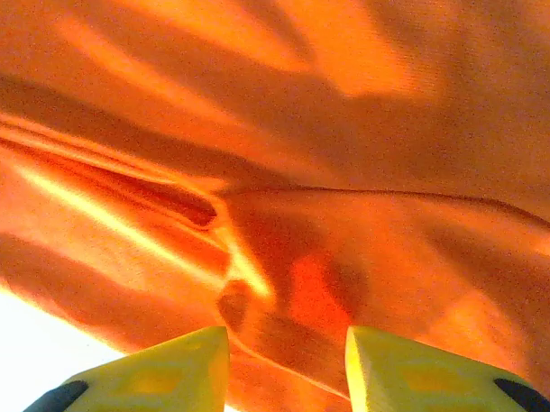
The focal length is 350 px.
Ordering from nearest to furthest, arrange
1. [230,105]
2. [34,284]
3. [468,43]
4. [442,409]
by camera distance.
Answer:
1. [442,409]
2. [468,43]
3. [230,105]
4. [34,284]

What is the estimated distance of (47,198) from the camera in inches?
8.15

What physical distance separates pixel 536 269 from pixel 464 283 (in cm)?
2.7

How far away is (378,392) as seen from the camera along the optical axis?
0.065 meters

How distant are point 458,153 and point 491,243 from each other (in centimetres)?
3.9

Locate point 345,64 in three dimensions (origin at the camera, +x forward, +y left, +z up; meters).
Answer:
(0.143, -0.029, 0.058)

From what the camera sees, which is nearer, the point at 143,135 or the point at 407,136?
the point at 407,136

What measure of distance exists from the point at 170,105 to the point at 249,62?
43 mm

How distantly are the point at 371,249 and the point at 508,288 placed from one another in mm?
56

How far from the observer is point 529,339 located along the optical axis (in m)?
0.140

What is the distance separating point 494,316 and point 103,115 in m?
0.203

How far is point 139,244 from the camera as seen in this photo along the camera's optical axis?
7.69 inches

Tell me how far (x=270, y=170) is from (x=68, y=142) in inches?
4.08

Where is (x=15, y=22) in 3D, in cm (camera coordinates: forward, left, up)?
(18.9, 13.6, 9.7)

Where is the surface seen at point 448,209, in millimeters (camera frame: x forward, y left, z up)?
(142, -71, -1)

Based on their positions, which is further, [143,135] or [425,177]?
[143,135]

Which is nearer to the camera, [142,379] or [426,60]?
[142,379]

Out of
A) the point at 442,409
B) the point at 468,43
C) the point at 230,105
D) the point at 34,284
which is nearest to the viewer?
the point at 442,409

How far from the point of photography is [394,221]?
5.87 inches

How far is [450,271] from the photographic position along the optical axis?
5.72 inches

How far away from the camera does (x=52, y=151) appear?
0.615 ft

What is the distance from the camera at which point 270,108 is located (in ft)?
0.515

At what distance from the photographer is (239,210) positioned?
156mm
